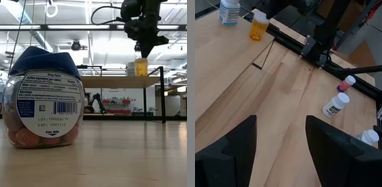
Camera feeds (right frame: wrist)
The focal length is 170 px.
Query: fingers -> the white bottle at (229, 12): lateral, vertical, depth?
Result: left by 12.0 centimetres, then up by 11.2 centimetres, then forward by 41.3 centimetres
